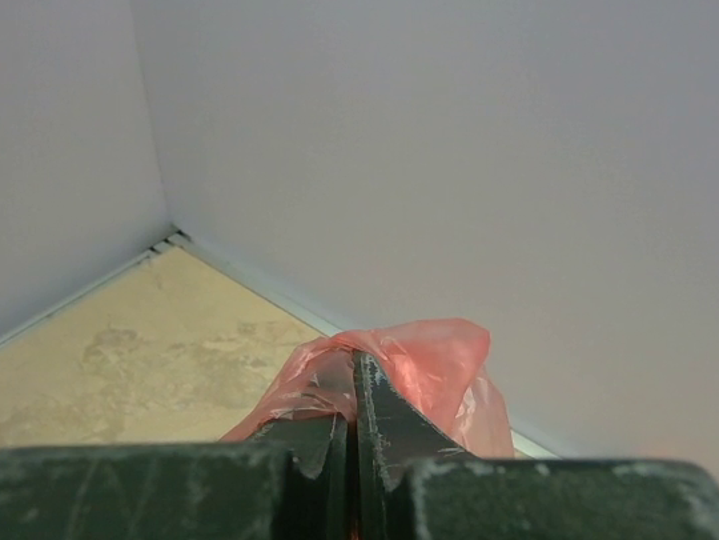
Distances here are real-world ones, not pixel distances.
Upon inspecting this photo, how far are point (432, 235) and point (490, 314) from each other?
113 millimetres

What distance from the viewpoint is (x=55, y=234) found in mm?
747

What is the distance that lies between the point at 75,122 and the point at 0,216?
15.6 cm

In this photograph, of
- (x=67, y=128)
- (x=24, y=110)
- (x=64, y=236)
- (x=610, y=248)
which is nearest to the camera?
(x=610, y=248)

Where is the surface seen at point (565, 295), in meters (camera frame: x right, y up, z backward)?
(0.209, -0.026, -0.531)

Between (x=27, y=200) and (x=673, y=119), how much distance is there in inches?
29.19

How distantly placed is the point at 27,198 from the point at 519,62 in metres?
0.631

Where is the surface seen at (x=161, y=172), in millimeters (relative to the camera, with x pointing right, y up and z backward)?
(-321, 157, -854)

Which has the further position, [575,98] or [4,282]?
[4,282]

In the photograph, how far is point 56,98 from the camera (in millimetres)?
669

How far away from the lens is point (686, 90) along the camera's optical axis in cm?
38.9

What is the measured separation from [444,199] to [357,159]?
4.47 inches

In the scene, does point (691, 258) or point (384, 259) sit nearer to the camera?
point (691, 258)

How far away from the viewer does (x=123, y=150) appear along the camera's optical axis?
78.4cm

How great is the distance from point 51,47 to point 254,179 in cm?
28.6

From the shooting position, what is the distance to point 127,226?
847 mm

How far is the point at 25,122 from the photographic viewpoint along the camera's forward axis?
650mm

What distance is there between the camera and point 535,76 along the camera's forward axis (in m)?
0.447

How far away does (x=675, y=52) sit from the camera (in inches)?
15.05

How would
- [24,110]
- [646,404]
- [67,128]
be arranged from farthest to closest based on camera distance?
1. [67,128]
2. [24,110]
3. [646,404]

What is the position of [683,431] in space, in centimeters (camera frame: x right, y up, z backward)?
(33.2, -16.5, -52.4)

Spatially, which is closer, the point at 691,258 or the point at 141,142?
the point at 691,258

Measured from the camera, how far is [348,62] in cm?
54.8
